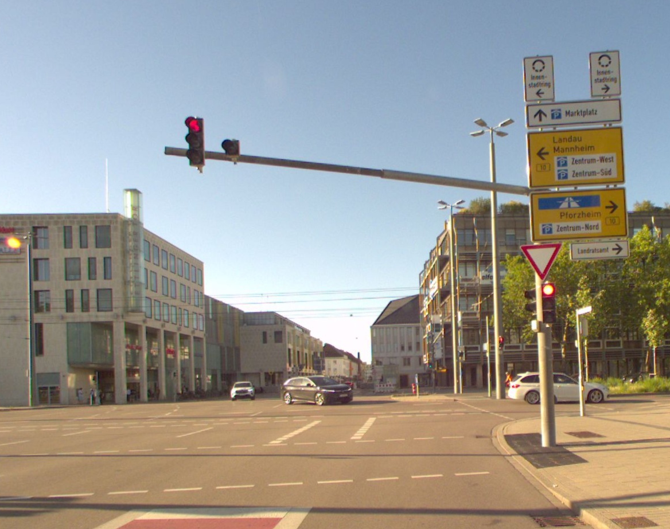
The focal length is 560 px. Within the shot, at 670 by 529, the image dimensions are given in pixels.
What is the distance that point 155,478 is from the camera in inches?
337

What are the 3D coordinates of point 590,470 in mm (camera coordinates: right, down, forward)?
(3761, 2942, 7371)

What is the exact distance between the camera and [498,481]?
7213mm

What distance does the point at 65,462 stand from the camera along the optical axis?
10.8m

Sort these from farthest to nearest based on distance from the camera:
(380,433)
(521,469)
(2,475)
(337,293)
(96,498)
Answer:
1. (337,293)
2. (380,433)
3. (2,475)
4. (521,469)
5. (96,498)

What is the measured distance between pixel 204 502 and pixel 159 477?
2191mm

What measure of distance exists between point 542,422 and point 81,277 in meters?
61.7

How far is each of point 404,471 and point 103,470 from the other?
5165mm

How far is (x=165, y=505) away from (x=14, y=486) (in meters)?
3.02

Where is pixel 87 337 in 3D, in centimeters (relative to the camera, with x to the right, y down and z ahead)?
(-2680, 847, 6572)

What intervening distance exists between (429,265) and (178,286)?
116 ft

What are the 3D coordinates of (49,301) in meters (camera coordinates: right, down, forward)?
(-30.69, 4.64, 66.57)

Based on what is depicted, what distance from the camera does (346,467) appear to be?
8.84 meters

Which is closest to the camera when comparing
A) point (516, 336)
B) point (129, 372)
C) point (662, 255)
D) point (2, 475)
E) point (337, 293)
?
point (2, 475)

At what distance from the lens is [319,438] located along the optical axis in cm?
1337

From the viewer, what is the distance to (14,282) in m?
67.2

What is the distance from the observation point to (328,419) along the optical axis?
774 inches

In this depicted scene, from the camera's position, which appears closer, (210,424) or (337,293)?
(210,424)

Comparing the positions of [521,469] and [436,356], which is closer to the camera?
[521,469]

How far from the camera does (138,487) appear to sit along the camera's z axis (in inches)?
311

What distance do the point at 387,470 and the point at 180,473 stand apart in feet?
11.1

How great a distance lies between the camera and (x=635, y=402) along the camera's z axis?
2204 centimetres

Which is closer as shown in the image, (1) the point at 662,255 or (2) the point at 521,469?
(2) the point at 521,469
